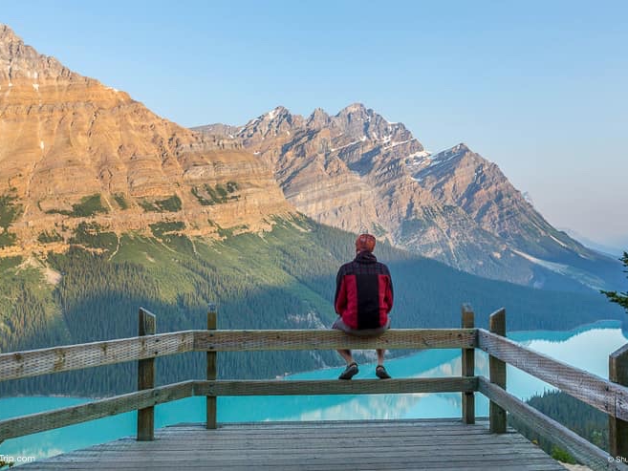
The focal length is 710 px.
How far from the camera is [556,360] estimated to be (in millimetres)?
7140

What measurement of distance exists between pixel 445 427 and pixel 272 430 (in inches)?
91.6

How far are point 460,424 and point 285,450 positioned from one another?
2.77 m

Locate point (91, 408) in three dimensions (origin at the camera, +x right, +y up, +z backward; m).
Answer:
(-2.55, -1.98, -8.09)

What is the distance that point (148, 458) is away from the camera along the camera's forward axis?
8.00 m

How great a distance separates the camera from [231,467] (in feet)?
24.7

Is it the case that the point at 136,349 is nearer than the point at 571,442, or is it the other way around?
the point at 571,442

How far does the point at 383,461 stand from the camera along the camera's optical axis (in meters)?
7.76

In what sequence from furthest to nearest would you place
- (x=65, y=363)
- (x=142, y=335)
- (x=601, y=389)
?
(x=142, y=335) → (x=65, y=363) → (x=601, y=389)

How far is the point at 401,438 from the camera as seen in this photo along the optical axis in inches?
346

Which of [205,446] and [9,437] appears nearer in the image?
[9,437]

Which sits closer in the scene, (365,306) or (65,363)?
(65,363)

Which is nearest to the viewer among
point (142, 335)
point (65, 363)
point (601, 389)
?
point (601, 389)

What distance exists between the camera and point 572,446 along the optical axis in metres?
6.50

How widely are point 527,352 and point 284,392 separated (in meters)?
3.34

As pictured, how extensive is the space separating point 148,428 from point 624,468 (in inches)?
220

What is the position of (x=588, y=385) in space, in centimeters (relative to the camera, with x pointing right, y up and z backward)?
(249, -136, -639)

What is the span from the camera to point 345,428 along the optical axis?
941cm

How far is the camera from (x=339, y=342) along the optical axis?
942 centimetres

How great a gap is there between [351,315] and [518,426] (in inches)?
2491

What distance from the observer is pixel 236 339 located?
9.48 meters

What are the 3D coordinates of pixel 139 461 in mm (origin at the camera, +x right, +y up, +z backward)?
(-1938, -2513, -7822)

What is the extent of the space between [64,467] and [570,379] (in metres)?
5.29
